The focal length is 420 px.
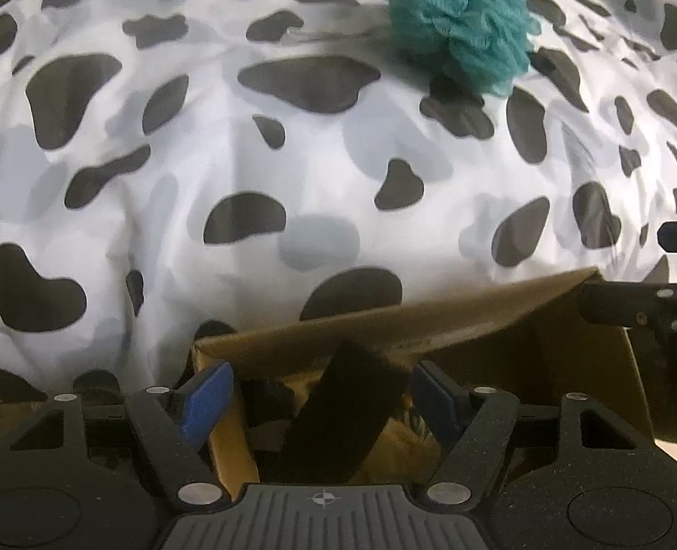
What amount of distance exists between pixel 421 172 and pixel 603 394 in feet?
0.676

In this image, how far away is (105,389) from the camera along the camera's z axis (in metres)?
0.255

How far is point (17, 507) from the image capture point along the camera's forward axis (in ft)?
0.147

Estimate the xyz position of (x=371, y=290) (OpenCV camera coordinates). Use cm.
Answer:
(2.1, 1.0, 27.1)

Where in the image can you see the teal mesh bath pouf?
(460, 24)

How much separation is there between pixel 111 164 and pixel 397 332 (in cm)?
20.4

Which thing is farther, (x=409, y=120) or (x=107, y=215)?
(x=409, y=120)

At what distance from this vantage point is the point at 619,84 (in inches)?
14.73

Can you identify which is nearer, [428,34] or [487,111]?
[428,34]

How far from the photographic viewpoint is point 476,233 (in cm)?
28.6

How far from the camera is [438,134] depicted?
293 mm

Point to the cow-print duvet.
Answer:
(225, 140)

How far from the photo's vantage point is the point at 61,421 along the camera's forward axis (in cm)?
7.8

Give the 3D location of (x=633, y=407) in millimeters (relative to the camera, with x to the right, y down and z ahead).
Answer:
(201, 89, 224)

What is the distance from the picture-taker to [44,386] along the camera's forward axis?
9.52 inches

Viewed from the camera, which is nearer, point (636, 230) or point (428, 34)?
point (428, 34)

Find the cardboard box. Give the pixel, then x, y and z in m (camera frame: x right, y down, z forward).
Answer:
(496,314), at (0.106, 0.027, 0.269)

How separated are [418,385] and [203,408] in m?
0.066

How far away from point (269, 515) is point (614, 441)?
2.85 inches

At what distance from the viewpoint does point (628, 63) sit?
0.412 metres
